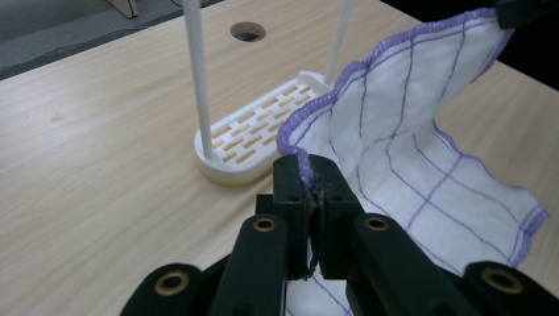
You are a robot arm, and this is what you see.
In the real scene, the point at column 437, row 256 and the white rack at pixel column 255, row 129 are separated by 19.1 cm, point to point.
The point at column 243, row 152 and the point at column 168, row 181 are 7.0 cm apart.
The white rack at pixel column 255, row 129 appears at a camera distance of 27.8 cm.
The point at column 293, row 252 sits 7.9 cm from the camera.
